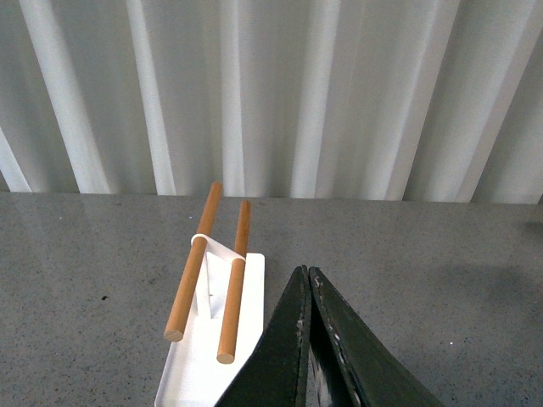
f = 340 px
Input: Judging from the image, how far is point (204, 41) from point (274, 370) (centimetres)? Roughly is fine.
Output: approx 61 centimetres
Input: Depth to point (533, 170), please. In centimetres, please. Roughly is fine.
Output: 71 centimetres, roughly.
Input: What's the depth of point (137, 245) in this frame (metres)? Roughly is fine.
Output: Depth: 0.56 metres.
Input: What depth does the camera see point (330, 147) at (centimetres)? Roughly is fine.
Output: Its depth is about 66 centimetres.
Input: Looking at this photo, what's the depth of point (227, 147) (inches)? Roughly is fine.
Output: I'd estimate 26 inches.
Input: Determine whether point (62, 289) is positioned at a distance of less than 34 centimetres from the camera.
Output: Nope.
